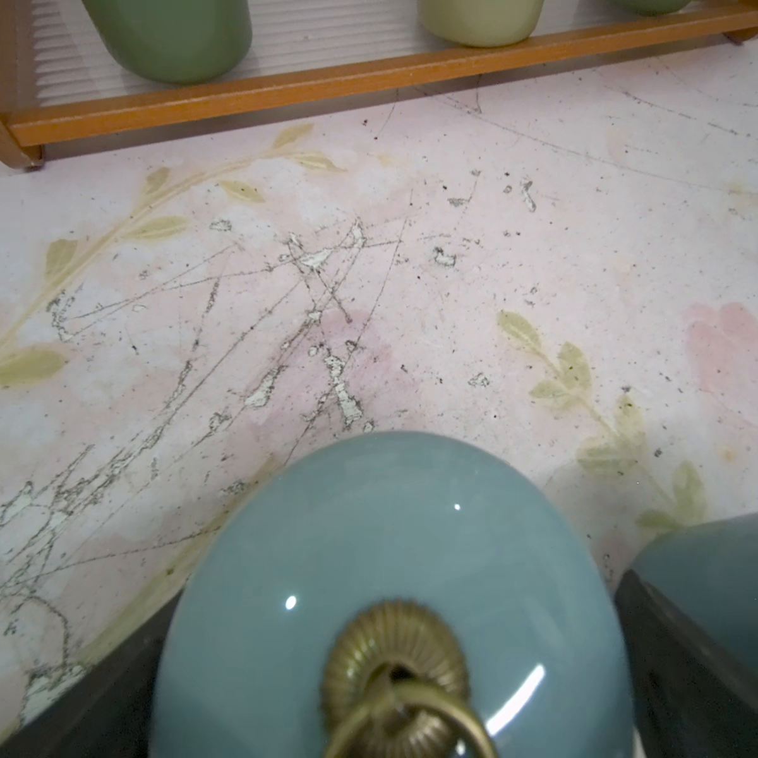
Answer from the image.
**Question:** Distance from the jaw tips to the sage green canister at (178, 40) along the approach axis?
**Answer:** 181 mm

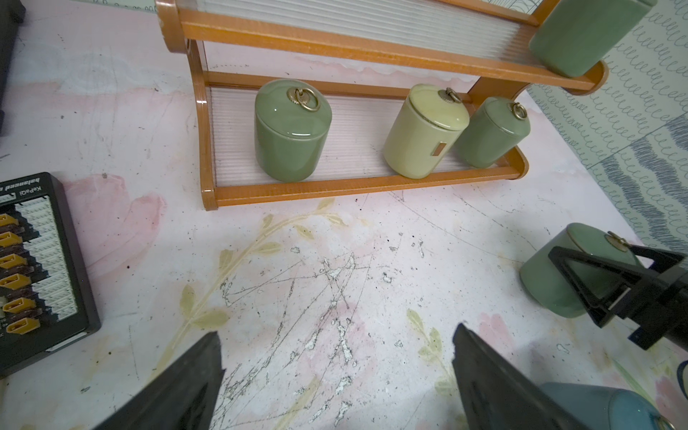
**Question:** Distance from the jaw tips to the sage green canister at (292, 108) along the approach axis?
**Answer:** 172 mm

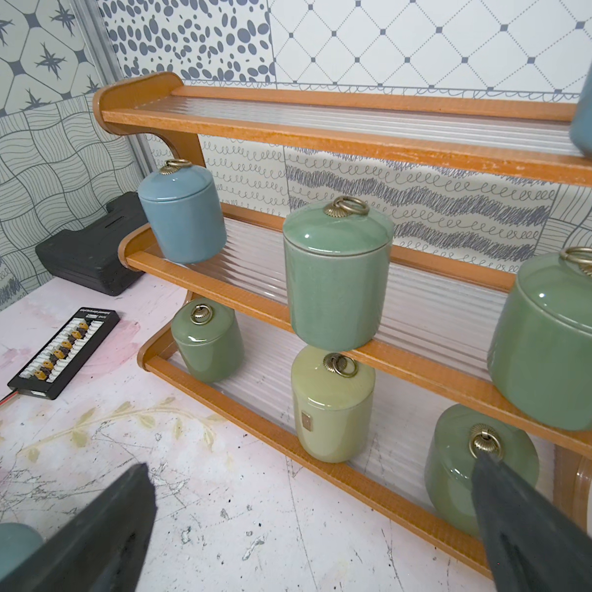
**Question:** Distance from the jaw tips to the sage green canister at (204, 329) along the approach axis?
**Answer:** 250 mm

